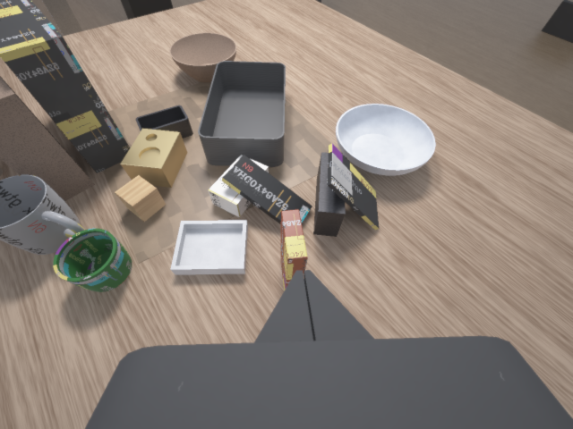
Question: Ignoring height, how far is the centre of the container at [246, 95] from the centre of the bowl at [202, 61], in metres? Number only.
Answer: 0.180

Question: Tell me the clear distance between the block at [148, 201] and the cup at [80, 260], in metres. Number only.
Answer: 0.041

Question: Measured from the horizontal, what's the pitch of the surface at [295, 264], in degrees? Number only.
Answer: 90

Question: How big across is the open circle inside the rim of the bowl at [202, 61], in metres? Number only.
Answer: 0.120

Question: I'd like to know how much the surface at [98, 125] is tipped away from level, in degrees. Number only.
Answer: 90

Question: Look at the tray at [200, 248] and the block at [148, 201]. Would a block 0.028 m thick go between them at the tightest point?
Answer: yep

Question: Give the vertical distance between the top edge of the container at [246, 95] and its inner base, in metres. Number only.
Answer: 0.053

